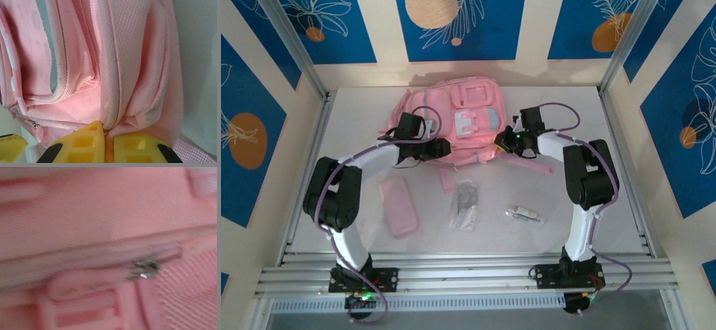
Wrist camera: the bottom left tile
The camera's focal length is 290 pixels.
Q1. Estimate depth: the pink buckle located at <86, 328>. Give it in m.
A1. 0.108 m

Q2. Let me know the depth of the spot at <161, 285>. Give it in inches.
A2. 5.3 in

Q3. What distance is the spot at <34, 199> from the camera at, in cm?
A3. 9.1 cm

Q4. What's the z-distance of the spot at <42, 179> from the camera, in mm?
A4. 90 mm

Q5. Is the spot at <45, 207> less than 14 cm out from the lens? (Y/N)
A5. Y

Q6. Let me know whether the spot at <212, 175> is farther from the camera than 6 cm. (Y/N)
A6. Y

